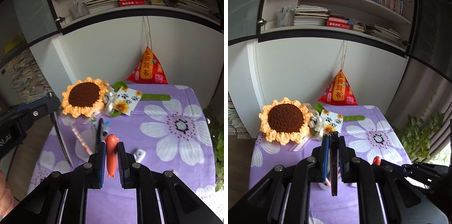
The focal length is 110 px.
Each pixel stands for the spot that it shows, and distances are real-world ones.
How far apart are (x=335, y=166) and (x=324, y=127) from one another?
0.805 ft

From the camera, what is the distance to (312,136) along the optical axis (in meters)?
0.340

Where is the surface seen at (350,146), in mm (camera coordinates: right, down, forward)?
(39, 122, 362)

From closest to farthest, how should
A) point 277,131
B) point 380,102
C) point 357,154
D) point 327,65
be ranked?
point 277,131 → point 357,154 → point 327,65 → point 380,102

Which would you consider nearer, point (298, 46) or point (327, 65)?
point (298, 46)

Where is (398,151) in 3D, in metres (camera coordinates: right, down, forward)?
(0.244, 0.163, 0.368)

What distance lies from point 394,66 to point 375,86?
22.8 cm

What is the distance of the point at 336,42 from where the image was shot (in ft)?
1.606

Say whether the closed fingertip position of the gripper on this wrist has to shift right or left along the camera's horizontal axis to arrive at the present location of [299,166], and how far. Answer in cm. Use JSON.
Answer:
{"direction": "left", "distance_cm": 2.3}

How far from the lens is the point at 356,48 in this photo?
54.0cm

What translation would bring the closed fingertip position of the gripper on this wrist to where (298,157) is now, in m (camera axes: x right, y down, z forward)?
(-0.124, 0.108, 0.162)

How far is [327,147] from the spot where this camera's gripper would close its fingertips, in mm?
34

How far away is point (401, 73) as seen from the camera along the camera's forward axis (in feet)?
2.425

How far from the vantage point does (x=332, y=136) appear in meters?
0.115

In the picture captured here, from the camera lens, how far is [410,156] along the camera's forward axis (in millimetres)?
566

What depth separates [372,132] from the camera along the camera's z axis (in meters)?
0.428

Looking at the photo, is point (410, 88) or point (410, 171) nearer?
point (410, 171)

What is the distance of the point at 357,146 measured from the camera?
0.365 meters

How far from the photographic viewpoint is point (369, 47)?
54.7 cm

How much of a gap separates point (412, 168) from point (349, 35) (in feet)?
2.124

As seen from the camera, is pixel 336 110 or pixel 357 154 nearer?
pixel 357 154

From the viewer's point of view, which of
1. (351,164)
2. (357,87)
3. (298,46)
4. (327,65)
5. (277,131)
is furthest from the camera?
(357,87)

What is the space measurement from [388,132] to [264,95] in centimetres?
76.1

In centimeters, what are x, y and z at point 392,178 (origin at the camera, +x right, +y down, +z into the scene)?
(3.7, 4.6, 5.6)

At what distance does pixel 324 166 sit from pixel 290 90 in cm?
63.4

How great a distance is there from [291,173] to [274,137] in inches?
10.52

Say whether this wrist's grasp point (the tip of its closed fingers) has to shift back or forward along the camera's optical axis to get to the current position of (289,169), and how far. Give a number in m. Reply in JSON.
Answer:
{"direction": "back", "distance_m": 0.064}
